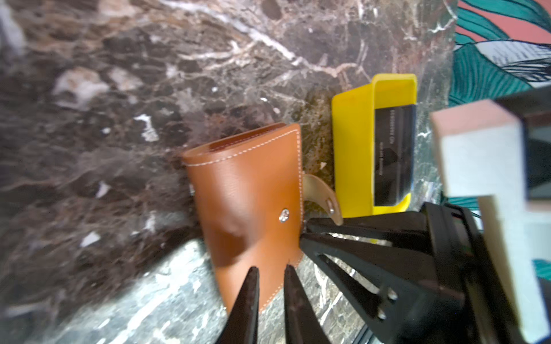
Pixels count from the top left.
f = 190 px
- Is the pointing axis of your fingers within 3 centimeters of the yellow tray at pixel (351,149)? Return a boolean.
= False
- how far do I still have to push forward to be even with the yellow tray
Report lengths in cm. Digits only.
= 9
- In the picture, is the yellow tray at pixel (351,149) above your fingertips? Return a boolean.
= True
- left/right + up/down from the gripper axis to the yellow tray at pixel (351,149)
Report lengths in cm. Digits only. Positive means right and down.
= (7, -3)
